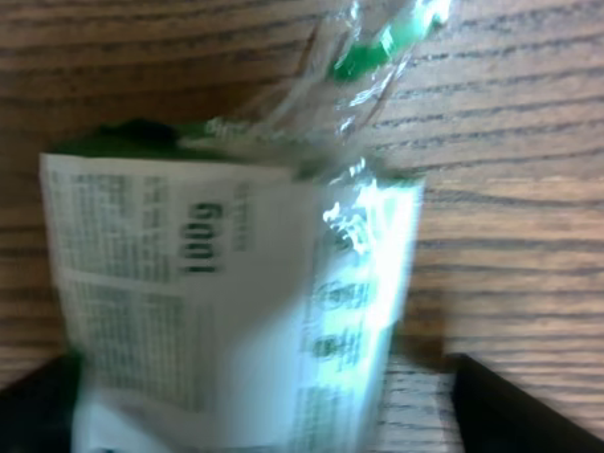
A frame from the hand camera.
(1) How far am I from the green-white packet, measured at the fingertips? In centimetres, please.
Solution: About 4.7 centimeters
